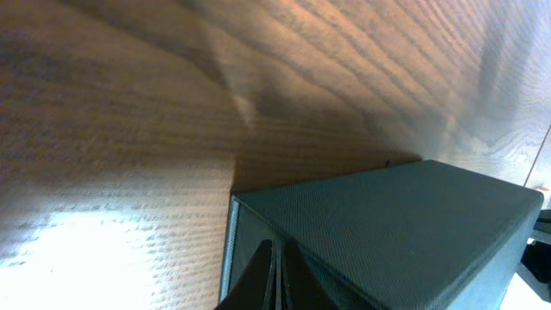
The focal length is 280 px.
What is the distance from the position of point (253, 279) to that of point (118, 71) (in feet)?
0.229

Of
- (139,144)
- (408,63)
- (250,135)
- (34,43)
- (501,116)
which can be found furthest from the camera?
(501,116)

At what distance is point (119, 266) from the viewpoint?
0.331ft

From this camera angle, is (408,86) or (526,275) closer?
(408,86)

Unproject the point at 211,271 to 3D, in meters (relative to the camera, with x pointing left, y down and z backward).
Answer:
(0.031, 0.054, -0.130)

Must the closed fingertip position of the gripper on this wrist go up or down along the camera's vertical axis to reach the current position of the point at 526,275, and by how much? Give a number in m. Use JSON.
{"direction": "down", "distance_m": 0.061}

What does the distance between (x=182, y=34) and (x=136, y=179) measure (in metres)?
0.051

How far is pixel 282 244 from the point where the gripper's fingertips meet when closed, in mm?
8

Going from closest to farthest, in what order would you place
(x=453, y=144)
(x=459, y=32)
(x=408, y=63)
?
(x=408, y=63)
(x=459, y=32)
(x=453, y=144)

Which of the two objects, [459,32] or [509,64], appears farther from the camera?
[509,64]

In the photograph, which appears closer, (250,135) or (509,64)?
(250,135)

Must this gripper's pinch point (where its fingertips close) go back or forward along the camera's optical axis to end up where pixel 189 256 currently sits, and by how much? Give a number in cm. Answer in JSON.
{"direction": "forward", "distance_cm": 2.5}

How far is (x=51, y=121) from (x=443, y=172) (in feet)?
0.773

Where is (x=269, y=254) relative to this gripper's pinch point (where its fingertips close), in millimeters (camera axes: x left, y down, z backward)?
(1, -5, 15)

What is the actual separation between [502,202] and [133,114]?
203mm

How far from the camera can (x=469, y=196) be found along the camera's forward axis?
0.171 metres

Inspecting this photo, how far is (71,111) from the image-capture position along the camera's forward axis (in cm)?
7.8

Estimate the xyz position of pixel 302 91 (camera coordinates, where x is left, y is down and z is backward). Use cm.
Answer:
(-1.1, -3.0, -13.1)

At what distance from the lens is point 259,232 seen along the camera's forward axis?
11.3 centimetres

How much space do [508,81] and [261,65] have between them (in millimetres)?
386

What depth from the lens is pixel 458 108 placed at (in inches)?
10.59

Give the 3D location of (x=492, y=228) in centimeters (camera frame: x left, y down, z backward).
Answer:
(-10.4, 3.6, -13.4)

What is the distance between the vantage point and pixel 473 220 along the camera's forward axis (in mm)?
140

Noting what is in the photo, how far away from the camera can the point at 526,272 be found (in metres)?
0.219

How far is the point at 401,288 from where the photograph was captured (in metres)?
0.087

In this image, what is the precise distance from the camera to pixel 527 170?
725 millimetres
